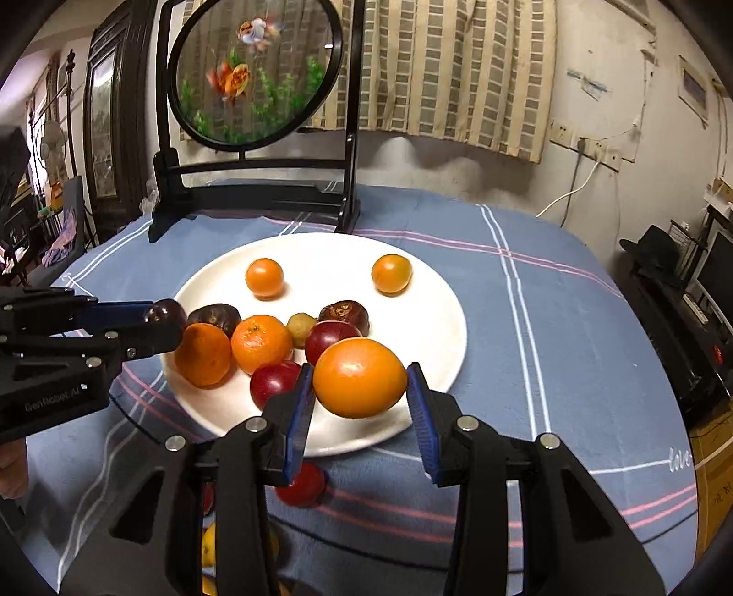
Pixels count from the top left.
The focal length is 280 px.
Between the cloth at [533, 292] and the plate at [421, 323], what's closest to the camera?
The plate.
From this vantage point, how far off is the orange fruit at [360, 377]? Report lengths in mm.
Approx. 101 mm.
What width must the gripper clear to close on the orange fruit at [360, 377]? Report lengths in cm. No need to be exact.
Approx. 3 cm.
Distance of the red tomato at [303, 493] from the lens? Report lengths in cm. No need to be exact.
Approx. 12 cm.
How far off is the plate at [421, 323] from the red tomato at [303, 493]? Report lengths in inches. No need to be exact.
Approx. 7 in.
